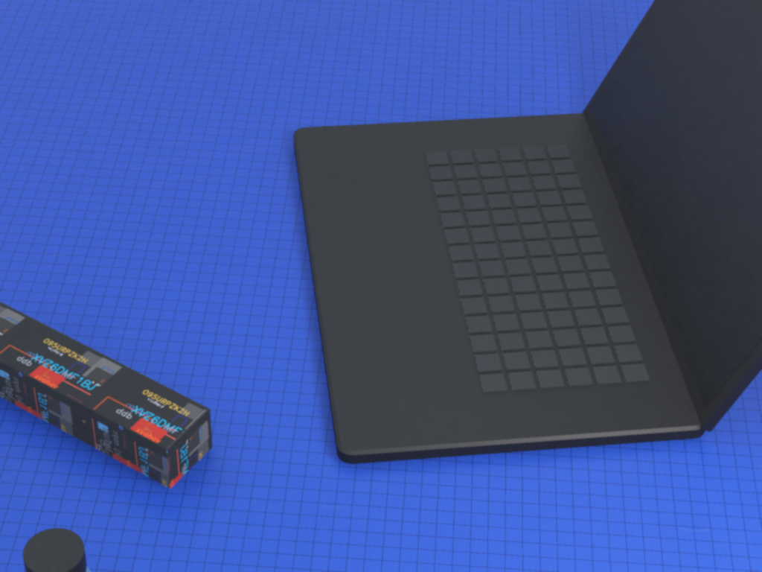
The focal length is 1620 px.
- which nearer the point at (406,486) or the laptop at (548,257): point at (406,486)
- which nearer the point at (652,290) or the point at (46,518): point at (46,518)
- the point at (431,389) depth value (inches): 41.4
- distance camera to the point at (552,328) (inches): 43.3
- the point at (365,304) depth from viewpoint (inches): 43.8
